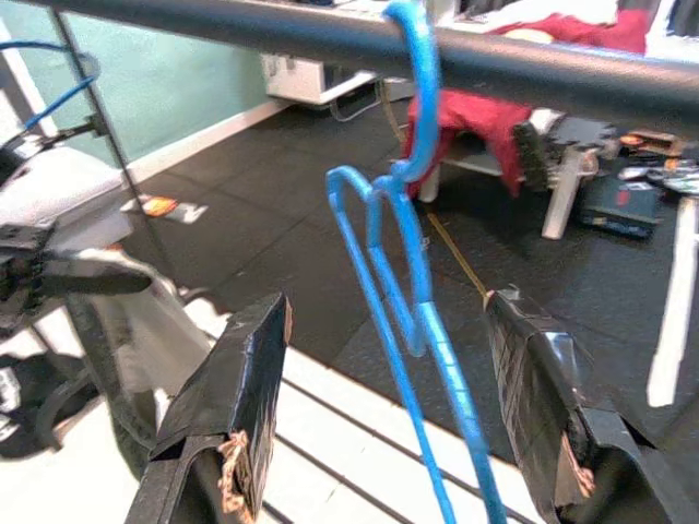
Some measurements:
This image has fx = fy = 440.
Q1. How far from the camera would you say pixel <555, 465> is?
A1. about 7.2 centimetres

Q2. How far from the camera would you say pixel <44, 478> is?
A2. about 91.2 centimetres

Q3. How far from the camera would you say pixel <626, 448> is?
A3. about 6.1 centimetres

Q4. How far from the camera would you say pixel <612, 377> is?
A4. about 99.4 centimetres

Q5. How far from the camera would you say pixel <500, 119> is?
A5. about 112.4 centimetres

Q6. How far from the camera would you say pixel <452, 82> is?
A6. about 12.7 centimetres

